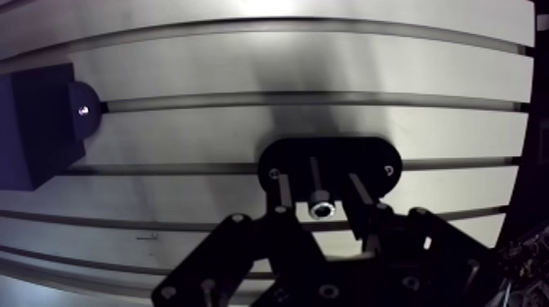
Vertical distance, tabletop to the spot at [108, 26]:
0 in
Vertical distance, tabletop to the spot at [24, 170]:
3 in
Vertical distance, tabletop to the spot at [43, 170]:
2 in
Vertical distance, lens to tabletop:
8 in
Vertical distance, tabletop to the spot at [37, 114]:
2 in
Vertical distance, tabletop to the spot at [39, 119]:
2 in
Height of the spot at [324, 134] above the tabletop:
0 in
